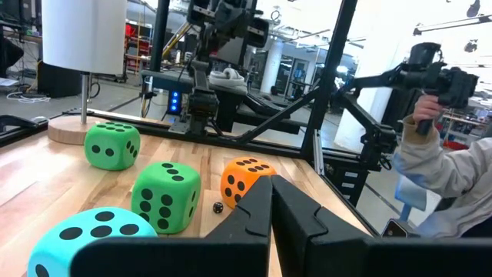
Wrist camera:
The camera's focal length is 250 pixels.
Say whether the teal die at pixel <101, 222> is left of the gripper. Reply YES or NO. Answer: YES.
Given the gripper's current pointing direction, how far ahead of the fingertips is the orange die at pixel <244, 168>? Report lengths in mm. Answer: That'd be 299 millimeters.
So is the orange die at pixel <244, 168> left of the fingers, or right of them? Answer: I'd say left.
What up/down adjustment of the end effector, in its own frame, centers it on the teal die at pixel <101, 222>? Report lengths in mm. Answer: The up/down offset of the teal die at pixel <101, 222> from the tool axis, in the gripper's own frame, is 99 millimeters down.
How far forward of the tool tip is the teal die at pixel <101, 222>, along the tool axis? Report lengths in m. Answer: 0.099 meters along the approach axis.
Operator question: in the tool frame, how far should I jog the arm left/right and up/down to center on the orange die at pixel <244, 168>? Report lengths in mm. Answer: Go 17 millimeters to the left and 141 millimeters down.
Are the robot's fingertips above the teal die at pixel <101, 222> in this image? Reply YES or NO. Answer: YES.
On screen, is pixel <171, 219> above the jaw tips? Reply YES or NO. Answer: NO.
